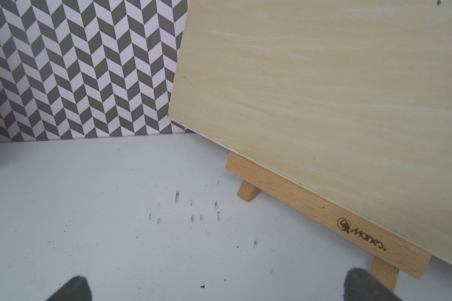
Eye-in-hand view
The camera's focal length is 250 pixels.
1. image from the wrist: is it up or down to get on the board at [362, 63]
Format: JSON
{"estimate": "up"}
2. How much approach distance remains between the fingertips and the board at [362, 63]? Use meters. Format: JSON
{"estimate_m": 0.156}
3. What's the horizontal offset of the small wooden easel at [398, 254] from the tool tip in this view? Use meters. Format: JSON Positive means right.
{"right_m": 0.158}
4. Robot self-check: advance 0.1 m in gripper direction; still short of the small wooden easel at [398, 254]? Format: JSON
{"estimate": false}
